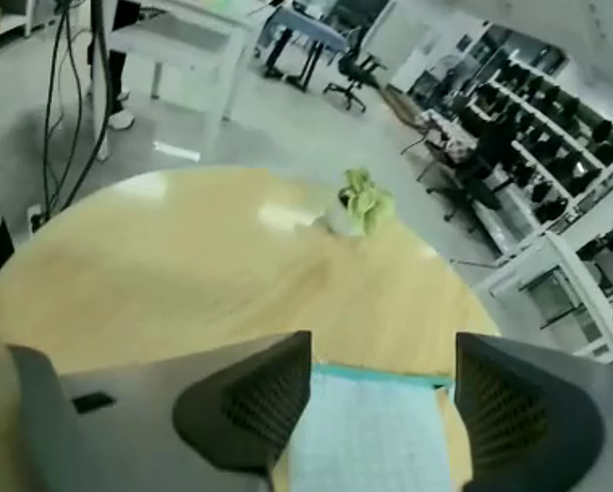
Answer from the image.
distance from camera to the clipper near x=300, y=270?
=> I don't see a clipper.
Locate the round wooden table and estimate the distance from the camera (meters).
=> x=162, y=264, 0.21m
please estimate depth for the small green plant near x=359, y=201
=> ~0.25m
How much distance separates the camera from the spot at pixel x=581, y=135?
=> ~1.28m
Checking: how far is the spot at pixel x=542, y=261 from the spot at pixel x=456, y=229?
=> ~1.05m
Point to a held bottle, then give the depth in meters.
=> I don't see the held bottle anywhere in the frame.
